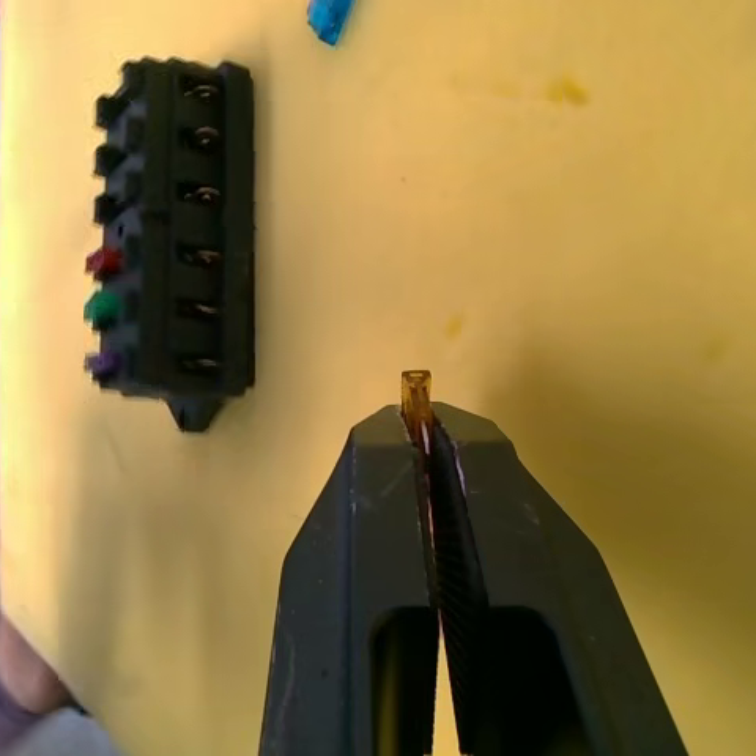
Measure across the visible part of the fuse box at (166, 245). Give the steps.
Actual size ≈ 4.5 cm
Edges: (101, 245), (254, 245)
Size in the image = 254 - 101 = 153 px
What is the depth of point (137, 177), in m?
0.164
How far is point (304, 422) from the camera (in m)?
0.150
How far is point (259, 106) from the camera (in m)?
0.176
